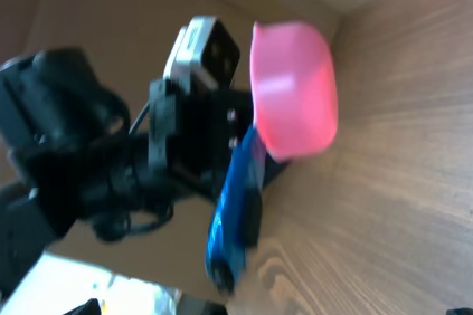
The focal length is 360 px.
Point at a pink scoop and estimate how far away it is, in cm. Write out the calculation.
Location: (290, 65)
Edge pixels: (288, 22), (299, 156)
Size in the image = √((299 - 288)² + (156 - 22)²) = 134 px
Actual size ≈ 6.9 cm
Depth = focal length × actual size / size in the image = 360 × 6.9 / 134 = 18.5 cm
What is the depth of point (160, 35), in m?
0.764
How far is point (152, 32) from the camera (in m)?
0.759
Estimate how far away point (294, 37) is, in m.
0.179
